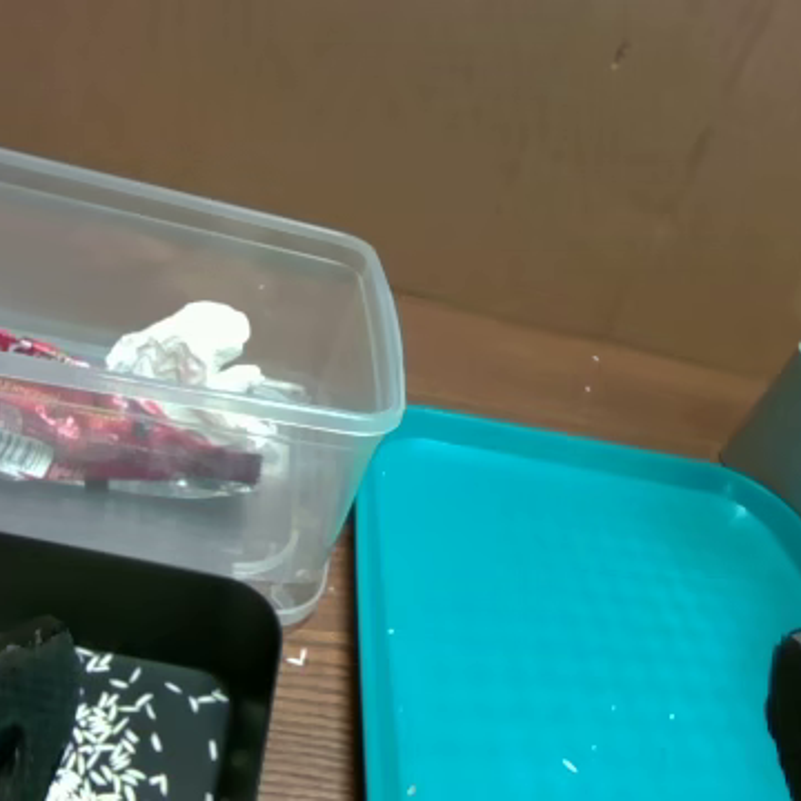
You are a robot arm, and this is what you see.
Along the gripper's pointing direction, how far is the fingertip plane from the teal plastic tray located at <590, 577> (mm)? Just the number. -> 234
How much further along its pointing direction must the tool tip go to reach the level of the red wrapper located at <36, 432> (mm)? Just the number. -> 135
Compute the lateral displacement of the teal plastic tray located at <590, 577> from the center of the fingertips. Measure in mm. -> right 87
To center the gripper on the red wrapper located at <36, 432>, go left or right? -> left
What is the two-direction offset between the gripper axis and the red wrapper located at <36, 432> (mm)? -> left 127, down 40
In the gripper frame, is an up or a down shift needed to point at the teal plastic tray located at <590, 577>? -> down
